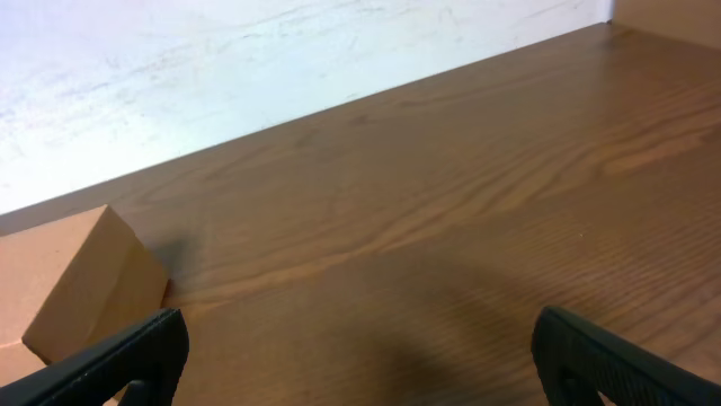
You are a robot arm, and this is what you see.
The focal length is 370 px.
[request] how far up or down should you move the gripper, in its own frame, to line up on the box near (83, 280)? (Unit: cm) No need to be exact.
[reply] down by 9 centimeters
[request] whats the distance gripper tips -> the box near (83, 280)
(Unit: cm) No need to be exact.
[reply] 26 centimeters
